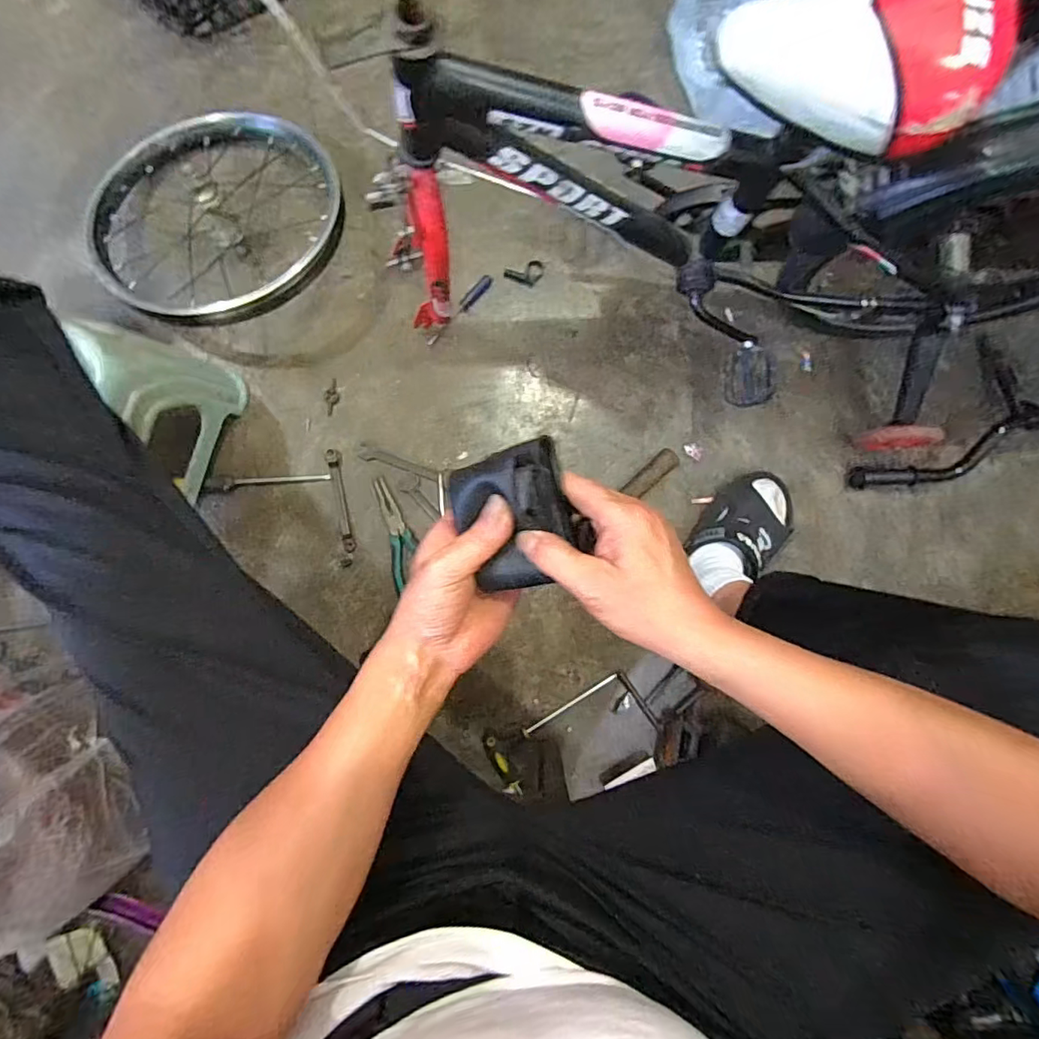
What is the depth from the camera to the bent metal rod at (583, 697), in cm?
78.3
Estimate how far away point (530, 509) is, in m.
0.352
